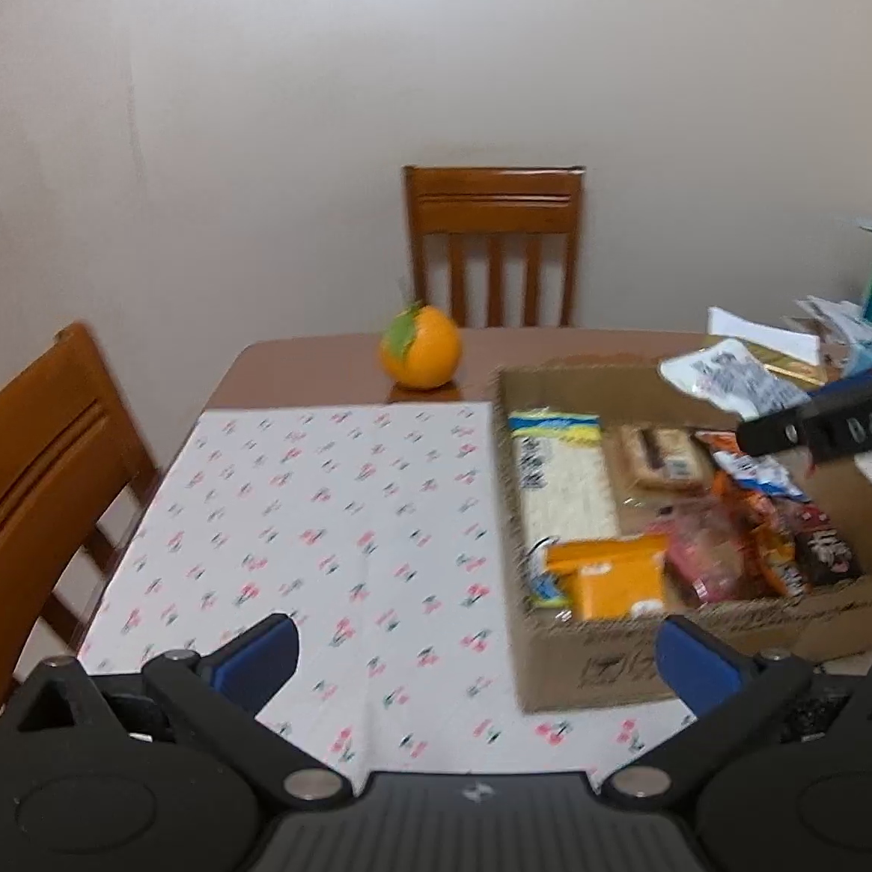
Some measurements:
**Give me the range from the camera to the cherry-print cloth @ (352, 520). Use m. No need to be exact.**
0.39 m

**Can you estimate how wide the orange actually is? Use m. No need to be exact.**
0.08 m

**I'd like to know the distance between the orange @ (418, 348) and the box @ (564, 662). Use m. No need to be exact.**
0.34 m

